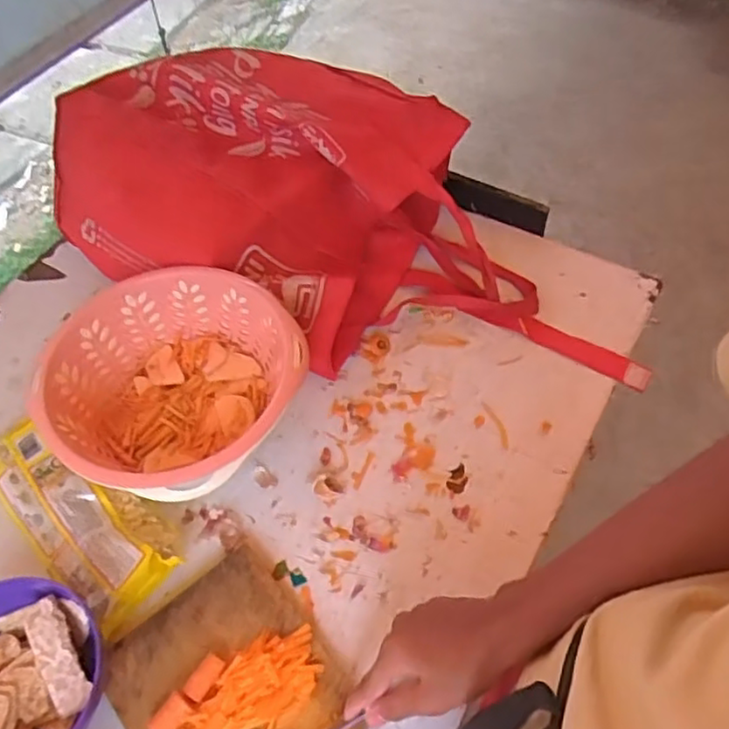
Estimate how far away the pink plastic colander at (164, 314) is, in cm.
68.3
